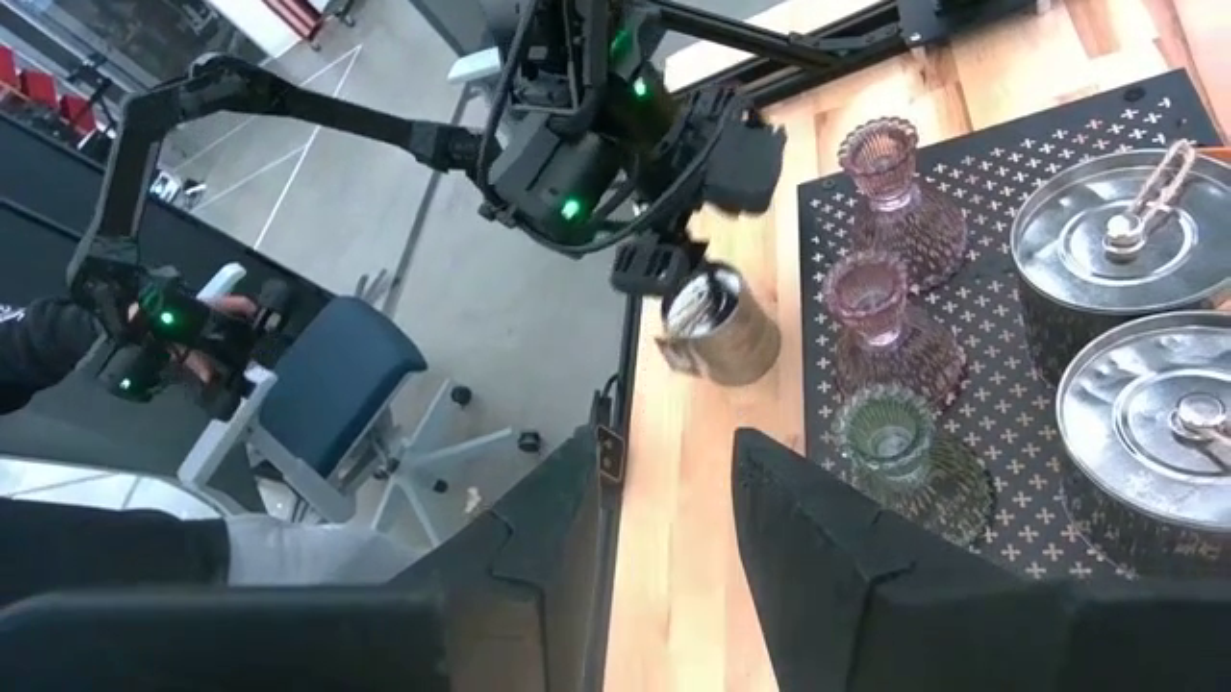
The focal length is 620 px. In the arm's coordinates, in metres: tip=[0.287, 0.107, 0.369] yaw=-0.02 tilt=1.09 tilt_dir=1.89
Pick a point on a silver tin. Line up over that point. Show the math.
Silver tin: at (1143, 396)
Going straight down, the gripper lands at: (882, 629)
Error right in the image: about 0.103 m
Error up in the image: about 0.063 m
Image right, in the arm's axes = (cos(yaw), sin(yaw)) = (cos(-0.02), sin(-0.02)) = (1.000, -0.020)
Image up, in the arm's axes = (-sin(yaw), cos(yaw)) = (0.020, 1.000)
Move = error right * image right + error up * image up = 0.103 * (1.000, -0.020) + 0.063 * (0.020, 1.000) = (0.104, 0.061) m
Target = tip + move = (0.287, 0.107) + (0.104, 0.061) = (0.391, 0.168) m
Length of the move = sqrt(0.104^2 + 0.061^2) = 0.121 m
Already lined up (within 0.02 m)? 0.121 >= 0.02, so no
